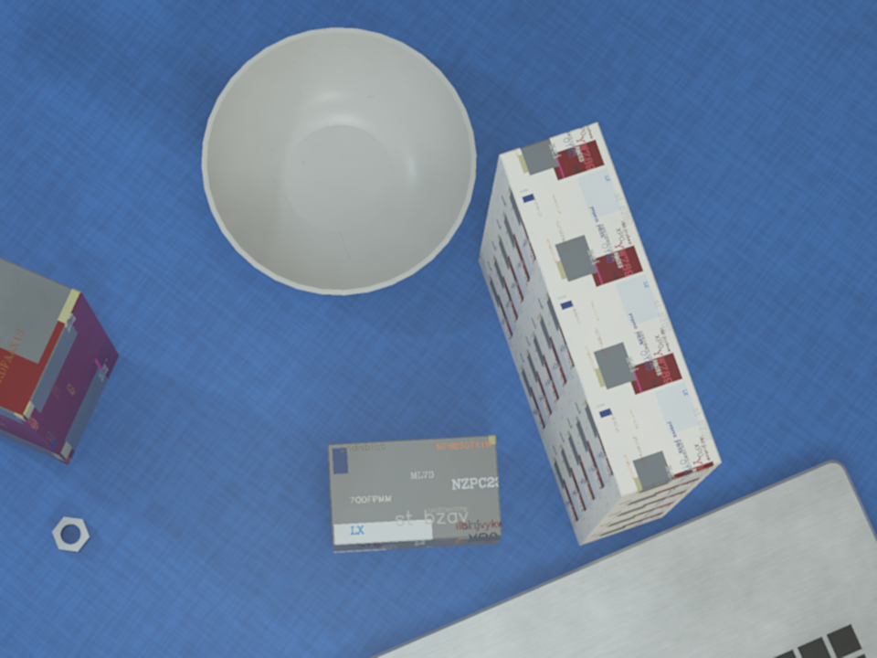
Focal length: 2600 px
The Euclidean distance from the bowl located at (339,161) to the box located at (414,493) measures 0.7 feet.
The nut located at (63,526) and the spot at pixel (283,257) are 0.7 feet apart.
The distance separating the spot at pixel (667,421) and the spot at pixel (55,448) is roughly 1.3 feet.
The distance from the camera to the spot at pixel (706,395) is 5.2 feet.
